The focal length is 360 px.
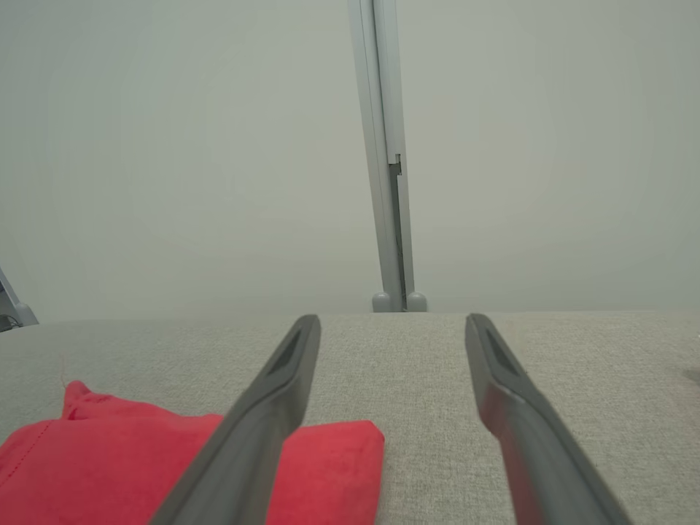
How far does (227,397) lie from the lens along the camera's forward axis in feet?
0.924

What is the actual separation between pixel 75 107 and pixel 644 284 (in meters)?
1.102

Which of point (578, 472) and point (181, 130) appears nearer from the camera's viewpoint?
point (578, 472)

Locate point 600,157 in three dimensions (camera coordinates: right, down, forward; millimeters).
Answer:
(394, -166, 544)

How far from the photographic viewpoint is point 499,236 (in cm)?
62.7

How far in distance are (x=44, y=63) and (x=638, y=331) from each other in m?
1.022

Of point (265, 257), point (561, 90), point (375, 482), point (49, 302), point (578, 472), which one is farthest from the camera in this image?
point (49, 302)

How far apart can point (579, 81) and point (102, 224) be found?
3.087 feet

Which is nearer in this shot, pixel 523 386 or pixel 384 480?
pixel 523 386

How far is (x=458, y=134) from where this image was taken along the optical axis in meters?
0.587

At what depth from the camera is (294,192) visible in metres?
0.695

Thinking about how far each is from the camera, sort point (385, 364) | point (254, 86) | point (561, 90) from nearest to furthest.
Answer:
1. point (385, 364)
2. point (561, 90)
3. point (254, 86)

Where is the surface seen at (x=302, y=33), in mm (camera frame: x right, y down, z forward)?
(-73, -356, 597)

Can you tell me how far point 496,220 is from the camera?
0.618 meters

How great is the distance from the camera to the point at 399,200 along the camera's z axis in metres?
0.654

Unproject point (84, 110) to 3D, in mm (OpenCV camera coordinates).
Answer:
(-498, -285, 739)

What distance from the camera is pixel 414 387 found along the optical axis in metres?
0.260

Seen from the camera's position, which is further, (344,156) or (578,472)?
(344,156)

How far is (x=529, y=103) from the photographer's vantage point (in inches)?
21.50

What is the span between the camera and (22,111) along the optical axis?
30.44 inches

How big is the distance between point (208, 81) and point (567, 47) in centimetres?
57.2

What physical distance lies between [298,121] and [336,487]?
23.46 inches

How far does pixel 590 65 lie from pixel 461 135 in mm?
203
